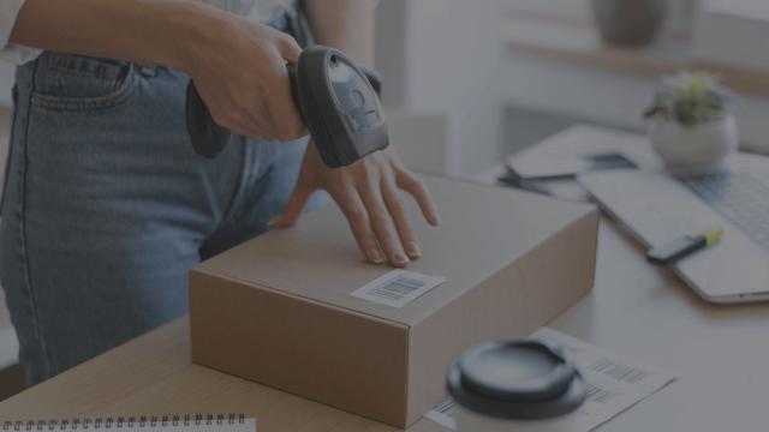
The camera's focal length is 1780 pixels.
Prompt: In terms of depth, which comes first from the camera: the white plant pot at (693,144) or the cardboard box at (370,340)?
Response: cardboard box

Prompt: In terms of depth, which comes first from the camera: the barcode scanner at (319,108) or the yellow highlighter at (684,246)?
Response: barcode scanner

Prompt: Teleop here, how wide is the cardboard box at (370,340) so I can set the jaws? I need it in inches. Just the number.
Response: 8.4

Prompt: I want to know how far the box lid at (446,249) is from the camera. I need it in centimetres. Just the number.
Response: 173.0

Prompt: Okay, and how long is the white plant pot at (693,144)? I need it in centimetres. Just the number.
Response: 10.7

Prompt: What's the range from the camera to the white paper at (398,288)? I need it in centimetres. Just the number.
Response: 163.2

